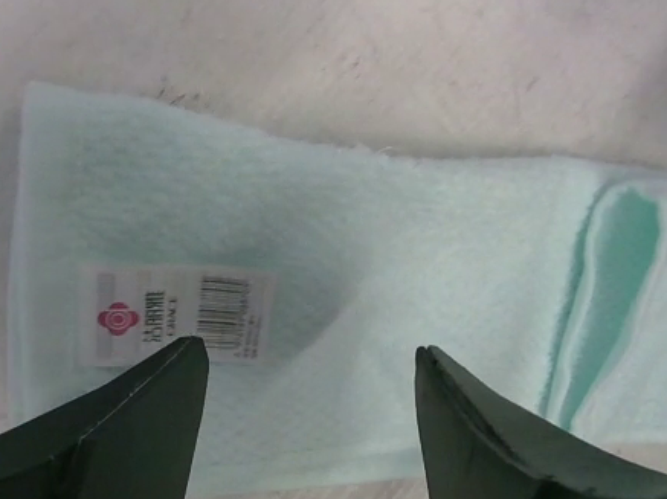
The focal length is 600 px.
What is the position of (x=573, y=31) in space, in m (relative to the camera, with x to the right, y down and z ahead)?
(0.084, -0.076, 0.215)

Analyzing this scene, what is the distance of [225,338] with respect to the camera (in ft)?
0.578

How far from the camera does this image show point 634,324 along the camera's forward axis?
24.1 centimetres

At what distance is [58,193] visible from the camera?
0.488ft

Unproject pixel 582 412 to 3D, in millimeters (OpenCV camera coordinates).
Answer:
(104, 68, 247)

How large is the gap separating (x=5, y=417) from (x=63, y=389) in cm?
1.6

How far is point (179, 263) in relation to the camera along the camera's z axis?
0.164 meters

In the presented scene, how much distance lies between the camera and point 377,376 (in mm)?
204

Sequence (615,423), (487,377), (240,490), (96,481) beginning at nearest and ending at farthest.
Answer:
1. (96,481)
2. (240,490)
3. (487,377)
4. (615,423)

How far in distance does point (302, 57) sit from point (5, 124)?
0.079 m

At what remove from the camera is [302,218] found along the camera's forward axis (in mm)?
181

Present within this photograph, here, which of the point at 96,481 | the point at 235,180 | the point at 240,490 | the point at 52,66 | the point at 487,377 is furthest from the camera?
the point at 487,377

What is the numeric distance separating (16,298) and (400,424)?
0.132 m

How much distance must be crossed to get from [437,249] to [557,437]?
0.400 feet

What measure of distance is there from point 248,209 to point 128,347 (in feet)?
0.164

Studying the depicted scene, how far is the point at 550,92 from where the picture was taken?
21.5cm

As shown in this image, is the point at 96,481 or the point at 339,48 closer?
the point at 96,481

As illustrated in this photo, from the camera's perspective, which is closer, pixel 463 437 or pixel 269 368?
pixel 463 437

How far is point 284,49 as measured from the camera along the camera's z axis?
0.555 ft

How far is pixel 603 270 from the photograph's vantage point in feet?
0.760

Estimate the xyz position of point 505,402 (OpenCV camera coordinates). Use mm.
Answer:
(30, 26, 102)

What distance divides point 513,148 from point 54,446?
0.178 metres

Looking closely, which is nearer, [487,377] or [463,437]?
[463,437]
